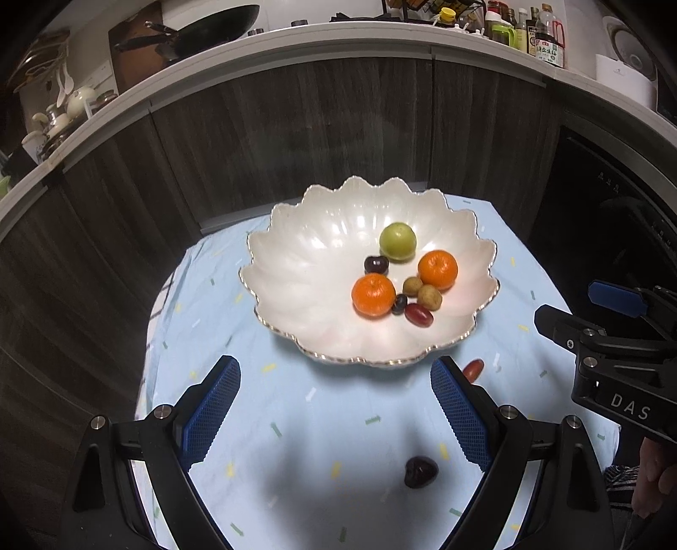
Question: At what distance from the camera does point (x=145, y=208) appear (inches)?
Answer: Looks like 20 in.

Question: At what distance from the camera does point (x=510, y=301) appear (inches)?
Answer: Looks like 11 in.

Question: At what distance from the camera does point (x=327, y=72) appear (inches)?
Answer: Looks like 14 in.

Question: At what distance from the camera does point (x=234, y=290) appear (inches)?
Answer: Looks like 13 in.

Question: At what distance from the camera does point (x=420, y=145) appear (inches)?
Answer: Looks like 20 in.

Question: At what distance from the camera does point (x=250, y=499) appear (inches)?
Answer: Looks like 6 in.

